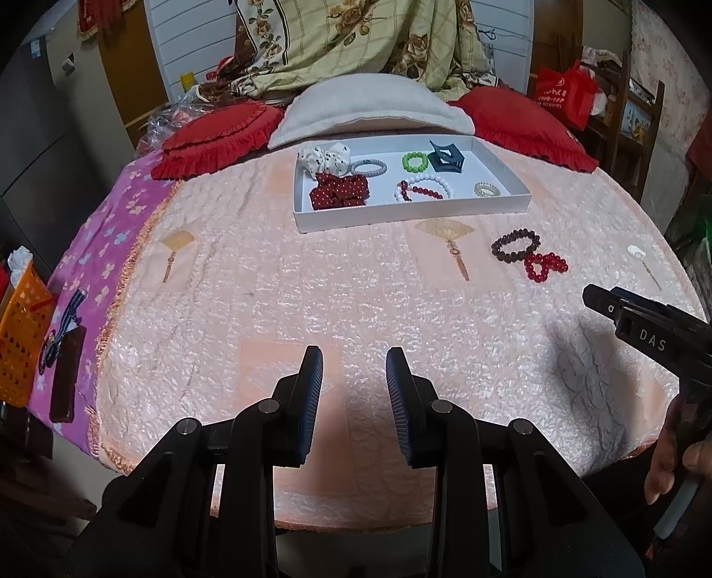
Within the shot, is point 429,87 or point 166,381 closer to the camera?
point 166,381

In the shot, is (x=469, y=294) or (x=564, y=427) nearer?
(x=564, y=427)

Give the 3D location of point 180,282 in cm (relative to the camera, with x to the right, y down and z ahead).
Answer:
(-22.5, -1.1, 30.8)

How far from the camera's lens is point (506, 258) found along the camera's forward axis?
28.9 cm

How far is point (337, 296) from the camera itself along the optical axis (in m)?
0.277

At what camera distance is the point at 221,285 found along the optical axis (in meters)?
0.298

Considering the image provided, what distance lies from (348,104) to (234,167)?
0.264 metres

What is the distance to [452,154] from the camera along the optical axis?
0.401m

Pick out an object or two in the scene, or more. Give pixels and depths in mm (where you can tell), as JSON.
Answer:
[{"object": "cream pillow", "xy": [369, 109], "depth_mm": 458}, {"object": "orange basket", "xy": [19, 337]}, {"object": "tray", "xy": [413, 208], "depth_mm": 326}, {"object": "floral blanket", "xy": [356, 40]}]

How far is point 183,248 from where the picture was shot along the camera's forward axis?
13.77 inches

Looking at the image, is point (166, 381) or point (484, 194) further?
point (484, 194)

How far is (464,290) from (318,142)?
425 mm

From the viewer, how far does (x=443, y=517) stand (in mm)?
41

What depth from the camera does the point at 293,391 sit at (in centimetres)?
8.8

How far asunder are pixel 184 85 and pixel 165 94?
14.4 cm

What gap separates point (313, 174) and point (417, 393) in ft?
1.289

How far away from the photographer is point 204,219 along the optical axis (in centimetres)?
38.6

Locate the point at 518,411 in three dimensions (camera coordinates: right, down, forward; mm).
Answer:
(143, 104, 188)
